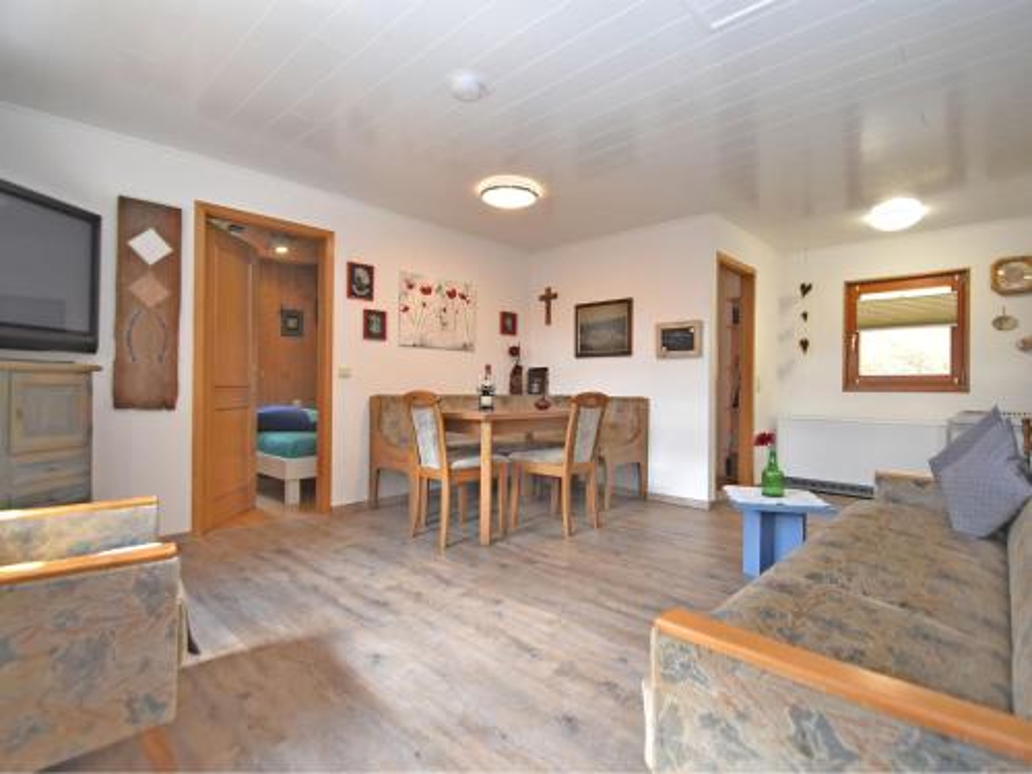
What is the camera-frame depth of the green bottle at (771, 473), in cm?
254.7
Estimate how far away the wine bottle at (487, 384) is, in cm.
366.4
